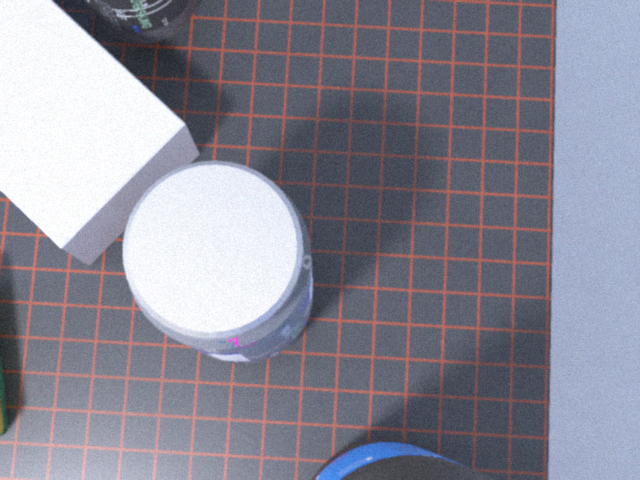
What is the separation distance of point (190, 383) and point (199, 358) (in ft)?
0.040

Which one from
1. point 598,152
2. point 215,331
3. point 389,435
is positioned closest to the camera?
point 215,331

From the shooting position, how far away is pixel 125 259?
32.5 cm

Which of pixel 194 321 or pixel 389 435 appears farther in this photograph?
pixel 389 435

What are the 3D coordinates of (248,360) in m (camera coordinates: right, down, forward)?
(-0.031, 0.052, 0.424)

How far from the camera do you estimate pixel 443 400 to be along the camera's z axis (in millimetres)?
454

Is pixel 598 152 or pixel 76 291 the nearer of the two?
pixel 76 291

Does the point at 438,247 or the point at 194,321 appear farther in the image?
the point at 438,247

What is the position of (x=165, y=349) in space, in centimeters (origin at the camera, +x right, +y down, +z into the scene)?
(-7.2, 5.1, 45.8)

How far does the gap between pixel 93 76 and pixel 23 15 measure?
4.2cm

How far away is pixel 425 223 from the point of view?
0.468m

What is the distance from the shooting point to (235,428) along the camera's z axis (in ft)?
1.482

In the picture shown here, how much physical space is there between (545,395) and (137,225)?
0.222 metres

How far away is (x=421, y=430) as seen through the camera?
0.452 meters

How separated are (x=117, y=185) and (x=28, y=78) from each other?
6.2 cm

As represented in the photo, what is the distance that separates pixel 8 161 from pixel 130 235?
0.395ft

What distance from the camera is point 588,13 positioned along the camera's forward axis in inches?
46.48

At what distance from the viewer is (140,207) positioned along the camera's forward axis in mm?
327

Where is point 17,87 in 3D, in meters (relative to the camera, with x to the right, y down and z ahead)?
(-0.130, -0.066, 0.424)

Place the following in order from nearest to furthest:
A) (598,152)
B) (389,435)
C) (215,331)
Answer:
(215,331) < (389,435) < (598,152)

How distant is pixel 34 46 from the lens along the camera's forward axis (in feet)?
1.401

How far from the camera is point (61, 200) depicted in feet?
1.364
